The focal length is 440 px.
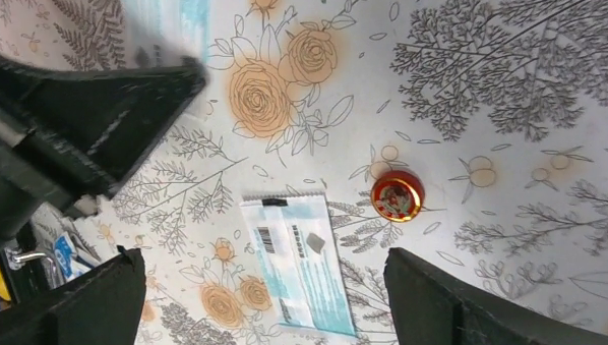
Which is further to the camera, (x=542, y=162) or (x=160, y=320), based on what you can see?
(x=160, y=320)

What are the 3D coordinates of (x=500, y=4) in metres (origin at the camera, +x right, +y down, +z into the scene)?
(0.075, -0.064, 0.180)

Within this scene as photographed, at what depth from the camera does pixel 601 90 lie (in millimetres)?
176

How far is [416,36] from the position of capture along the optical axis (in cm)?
19.8

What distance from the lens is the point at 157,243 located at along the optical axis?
343 mm

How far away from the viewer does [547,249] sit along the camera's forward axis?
206 millimetres

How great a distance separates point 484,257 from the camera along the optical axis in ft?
0.725

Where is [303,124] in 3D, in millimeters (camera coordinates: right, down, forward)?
(-1, -25, 240)

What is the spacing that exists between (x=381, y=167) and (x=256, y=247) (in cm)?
10.5

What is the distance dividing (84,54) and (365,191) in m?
0.216

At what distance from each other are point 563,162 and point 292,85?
5.06 inches

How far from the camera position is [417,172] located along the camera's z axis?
22.1 centimetres

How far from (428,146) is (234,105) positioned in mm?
111

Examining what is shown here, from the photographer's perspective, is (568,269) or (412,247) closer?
(568,269)

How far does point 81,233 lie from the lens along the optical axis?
391mm

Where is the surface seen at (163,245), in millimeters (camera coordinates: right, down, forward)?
(-112, 58, 339)

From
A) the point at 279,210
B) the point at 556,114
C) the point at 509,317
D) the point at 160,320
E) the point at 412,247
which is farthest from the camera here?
the point at 160,320

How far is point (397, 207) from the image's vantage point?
22.3 centimetres

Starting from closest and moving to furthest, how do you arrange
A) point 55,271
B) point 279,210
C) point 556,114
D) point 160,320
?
point 556,114, point 279,210, point 160,320, point 55,271

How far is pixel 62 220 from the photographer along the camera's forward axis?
400 millimetres

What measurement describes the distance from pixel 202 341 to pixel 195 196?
144 millimetres

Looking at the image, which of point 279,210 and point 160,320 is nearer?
point 279,210
